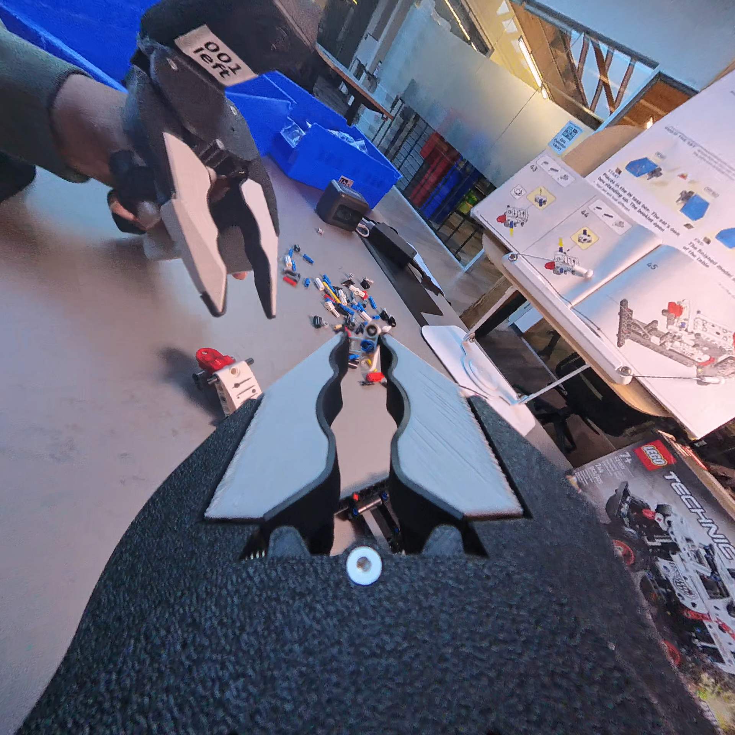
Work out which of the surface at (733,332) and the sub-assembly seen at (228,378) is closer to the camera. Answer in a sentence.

Between the sub-assembly seen at (228,378) and the surface at (733,332), the nearer to the camera turns out to be the sub-assembly seen at (228,378).

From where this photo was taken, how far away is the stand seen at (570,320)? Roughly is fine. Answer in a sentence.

The distance from the camera to the stand seen at (570,320) is 37 centimetres.

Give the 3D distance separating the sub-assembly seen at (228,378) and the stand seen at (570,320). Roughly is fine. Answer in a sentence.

Measured in 3D, the distance from the sub-assembly seen at (228,378) to the stand seen at (570,320) is 38 centimetres.

